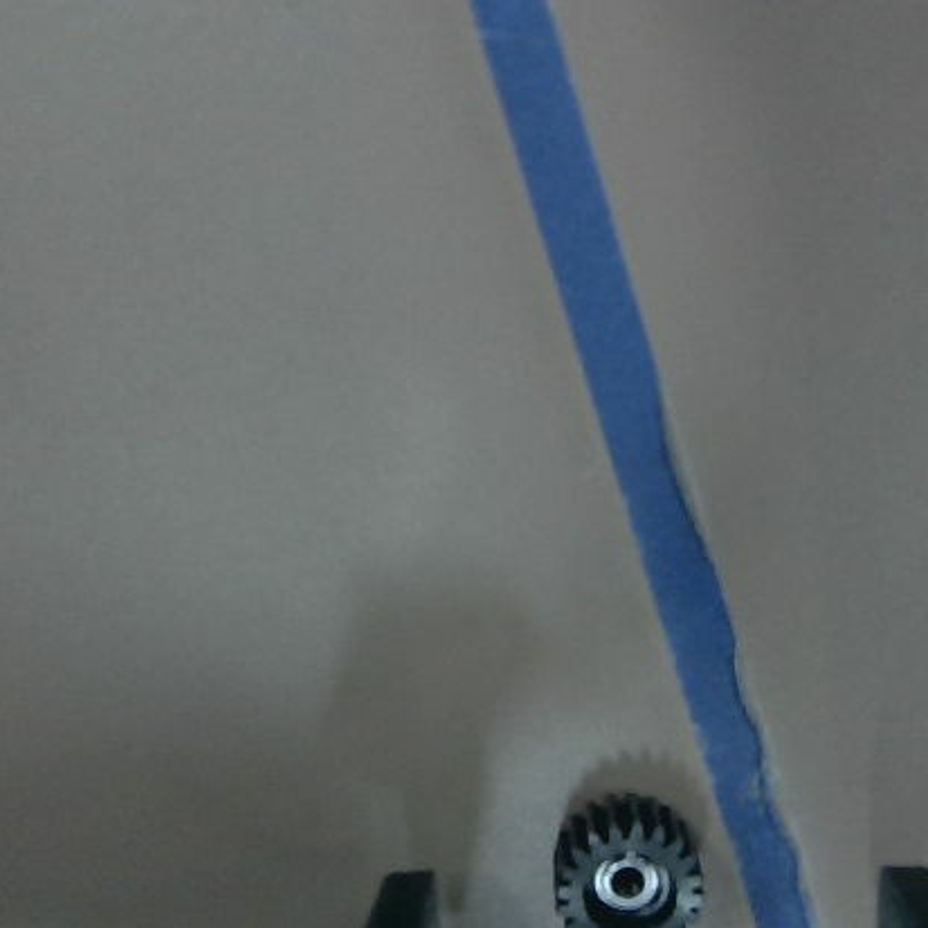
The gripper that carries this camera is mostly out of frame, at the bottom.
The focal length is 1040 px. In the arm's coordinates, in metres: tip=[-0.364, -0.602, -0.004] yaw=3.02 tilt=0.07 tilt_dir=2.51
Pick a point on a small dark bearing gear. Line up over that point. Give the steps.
Small dark bearing gear: pixel (625, 859)
Where the gripper would land: (655, 917)
Offset right in the image ≈ -0.004 m
Offset up in the image ≈ 0.012 m
Image right, in the arm's axes = (cos(yaw), sin(yaw)) = (cos(3.02), sin(3.02)) = (-0.993, 0.121)
Image up, in the arm's axes = (-sin(yaw), cos(yaw)) = (-0.121, -0.993)
Move = offset right × image right + offset up × image up = -0.004 × (-0.993, 0.121) + 0.012 × (-0.121, -0.993) = (0.003, -0.012) m
New position = tip + move = (-0.364, -0.602) + (0.003, -0.012) = (-0.361, -0.614) m
Distance to move = √(0.003² + (-0.012)²) = 0.012 m
Lined up to begin with (within 0.02 m)? 0.012 < 0.02, so yes
